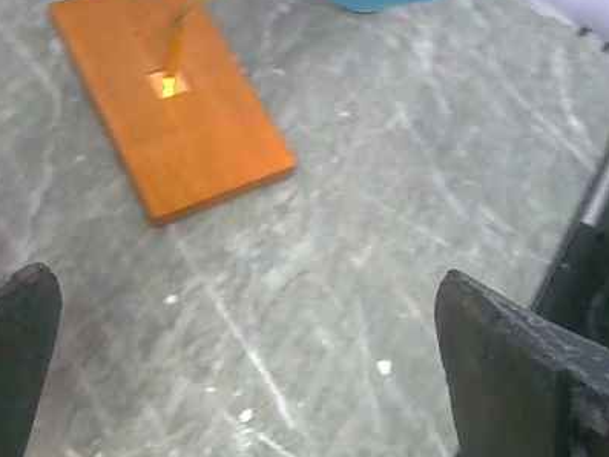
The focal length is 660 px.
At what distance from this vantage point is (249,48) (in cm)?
57.8

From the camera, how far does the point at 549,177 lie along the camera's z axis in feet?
1.964

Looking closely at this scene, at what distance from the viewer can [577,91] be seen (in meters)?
0.653

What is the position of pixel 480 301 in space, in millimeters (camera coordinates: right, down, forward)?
(32, 13, 123)

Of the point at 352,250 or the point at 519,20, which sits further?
the point at 519,20

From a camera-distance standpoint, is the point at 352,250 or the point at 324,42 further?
the point at 324,42

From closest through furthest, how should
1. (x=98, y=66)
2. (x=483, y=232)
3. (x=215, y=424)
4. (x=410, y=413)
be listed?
(x=215, y=424), (x=410, y=413), (x=98, y=66), (x=483, y=232)

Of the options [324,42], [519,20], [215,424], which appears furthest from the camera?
[519,20]

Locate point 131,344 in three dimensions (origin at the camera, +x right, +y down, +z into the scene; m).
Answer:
(-0.118, 0.078, 0.446)

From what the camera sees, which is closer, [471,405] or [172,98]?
[471,405]

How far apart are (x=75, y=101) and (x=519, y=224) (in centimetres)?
37.9

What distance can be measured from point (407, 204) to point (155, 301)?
0.219 metres

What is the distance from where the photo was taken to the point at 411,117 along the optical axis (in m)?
0.589

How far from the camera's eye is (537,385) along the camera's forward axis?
95 mm

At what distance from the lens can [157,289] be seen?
0.466 m

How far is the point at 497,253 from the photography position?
55.0 cm

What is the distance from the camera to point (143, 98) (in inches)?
19.92

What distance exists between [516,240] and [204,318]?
0.269m

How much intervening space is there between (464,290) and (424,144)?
460mm

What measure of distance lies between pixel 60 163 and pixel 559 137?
0.441m

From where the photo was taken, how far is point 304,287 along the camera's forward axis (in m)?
0.495

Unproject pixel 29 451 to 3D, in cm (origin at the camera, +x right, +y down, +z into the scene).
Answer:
(-16.9, 13.7, 40.3)

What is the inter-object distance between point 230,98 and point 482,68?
259 millimetres
